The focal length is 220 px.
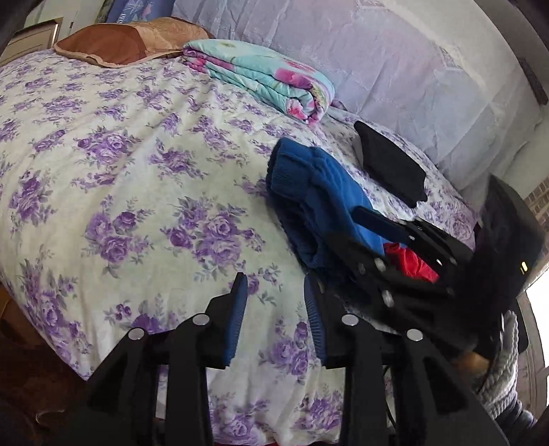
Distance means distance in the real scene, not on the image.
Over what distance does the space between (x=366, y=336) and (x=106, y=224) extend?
0.162 meters

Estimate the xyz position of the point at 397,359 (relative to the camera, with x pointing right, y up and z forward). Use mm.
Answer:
(46, -52, 61)

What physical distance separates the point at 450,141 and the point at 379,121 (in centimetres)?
36.7

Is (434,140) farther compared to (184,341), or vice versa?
(434,140)

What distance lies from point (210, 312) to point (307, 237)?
0.421 ft

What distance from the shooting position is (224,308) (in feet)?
0.280

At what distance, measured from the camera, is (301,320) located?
158 millimetres

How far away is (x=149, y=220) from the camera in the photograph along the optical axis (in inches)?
5.50

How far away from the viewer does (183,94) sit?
0.311m

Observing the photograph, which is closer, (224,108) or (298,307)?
(298,307)

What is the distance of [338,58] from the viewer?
66.6 cm

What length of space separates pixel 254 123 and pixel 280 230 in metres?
0.251

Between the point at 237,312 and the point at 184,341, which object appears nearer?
the point at 184,341

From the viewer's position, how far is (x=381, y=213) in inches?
16.83

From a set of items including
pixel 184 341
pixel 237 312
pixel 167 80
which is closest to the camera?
pixel 184 341

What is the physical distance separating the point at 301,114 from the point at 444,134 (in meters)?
0.730

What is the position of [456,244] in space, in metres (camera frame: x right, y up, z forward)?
(0.164, -0.019, 0.144)

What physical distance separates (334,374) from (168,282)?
0.150m

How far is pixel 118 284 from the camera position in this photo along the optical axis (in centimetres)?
10.3

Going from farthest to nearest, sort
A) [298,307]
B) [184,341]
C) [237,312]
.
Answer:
1. [298,307]
2. [237,312]
3. [184,341]

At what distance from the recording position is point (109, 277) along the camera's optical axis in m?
0.102

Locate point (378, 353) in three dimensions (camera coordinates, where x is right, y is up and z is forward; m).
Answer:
(0.035, -0.044, 0.057)

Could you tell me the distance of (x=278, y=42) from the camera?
0.669m
